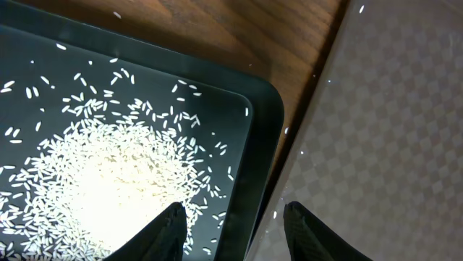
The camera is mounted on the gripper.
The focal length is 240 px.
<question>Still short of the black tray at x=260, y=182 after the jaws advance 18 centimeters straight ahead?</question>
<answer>no</answer>
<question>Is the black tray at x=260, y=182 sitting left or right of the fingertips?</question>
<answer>right</answer>
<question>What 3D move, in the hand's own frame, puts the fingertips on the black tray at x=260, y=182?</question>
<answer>2.1 centimeters to the right, 4.2 centimeters down and 7.3 centimeters forward</answer>
